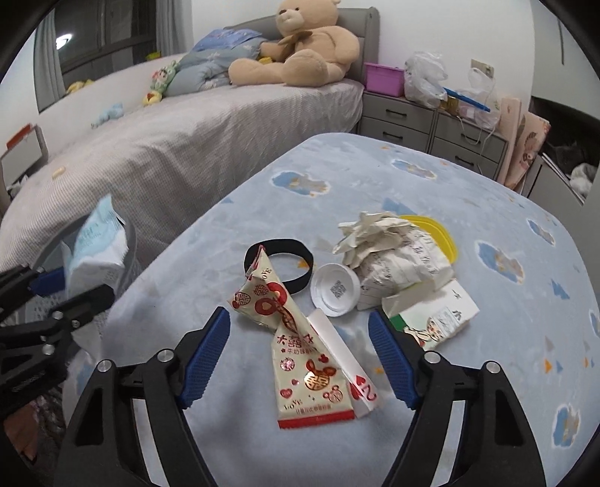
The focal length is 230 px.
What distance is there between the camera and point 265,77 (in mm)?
927

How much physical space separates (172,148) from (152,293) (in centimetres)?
37.7

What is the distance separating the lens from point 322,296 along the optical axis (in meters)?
0.18

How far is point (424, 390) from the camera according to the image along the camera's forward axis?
57 mm

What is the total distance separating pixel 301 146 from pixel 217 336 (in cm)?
40.0

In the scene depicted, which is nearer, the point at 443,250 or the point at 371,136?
the point at 443,250

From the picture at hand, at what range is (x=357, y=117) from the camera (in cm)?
114.8

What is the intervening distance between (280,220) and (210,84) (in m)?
1.44

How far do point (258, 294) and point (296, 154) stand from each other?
30.9 centimetres

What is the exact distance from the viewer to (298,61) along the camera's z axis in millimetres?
707

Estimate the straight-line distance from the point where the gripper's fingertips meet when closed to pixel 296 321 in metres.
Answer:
0.01

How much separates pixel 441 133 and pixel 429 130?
7.5 centimetres

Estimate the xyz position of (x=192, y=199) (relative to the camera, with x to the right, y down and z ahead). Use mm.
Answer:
(-267, -128, 518)

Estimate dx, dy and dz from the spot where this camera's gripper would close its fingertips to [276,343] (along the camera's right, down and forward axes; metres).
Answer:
(-0.017, 0.028, 0.021)

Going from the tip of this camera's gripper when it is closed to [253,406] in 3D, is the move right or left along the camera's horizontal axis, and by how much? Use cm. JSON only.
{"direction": "left", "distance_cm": 3.2}

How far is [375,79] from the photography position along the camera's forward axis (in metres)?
1.02

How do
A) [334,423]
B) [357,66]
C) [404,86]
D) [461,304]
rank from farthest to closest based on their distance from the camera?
[357,66] > [404,86] > [461,304] > [334,423]

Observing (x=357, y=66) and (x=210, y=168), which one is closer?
(x=210, y=168)

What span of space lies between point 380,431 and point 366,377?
42mm

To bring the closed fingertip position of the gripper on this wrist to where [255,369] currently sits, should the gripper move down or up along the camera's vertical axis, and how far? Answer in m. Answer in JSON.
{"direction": "down", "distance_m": 0.047}

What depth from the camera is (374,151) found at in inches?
15.84

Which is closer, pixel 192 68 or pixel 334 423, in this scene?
pixel 334 423

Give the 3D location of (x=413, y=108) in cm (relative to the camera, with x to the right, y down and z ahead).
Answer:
(64.9, -81.6, 101.6)

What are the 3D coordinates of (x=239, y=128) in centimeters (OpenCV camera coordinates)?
(-16.6, -33.6, 55.4)

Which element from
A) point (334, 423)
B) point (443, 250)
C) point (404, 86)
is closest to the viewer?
point (334, 423)

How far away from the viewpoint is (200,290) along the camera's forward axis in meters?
0.19

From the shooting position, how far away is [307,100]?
74.7 centimetres
